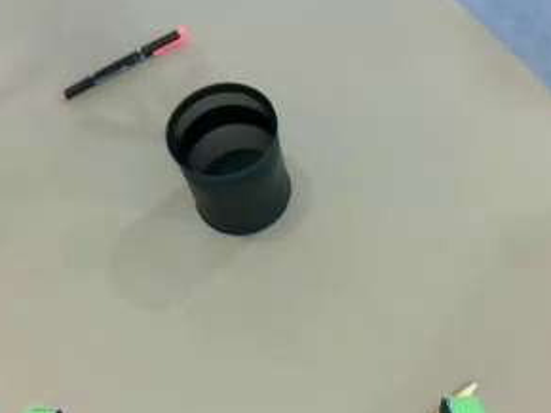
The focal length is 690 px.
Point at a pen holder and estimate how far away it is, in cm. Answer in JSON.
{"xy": [223, 132], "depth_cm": 55.2}
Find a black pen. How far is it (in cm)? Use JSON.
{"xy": [175, 37], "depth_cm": 65.8}
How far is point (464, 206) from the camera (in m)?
0.544
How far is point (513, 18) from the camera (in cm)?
178.1
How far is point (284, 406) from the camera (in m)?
0.499
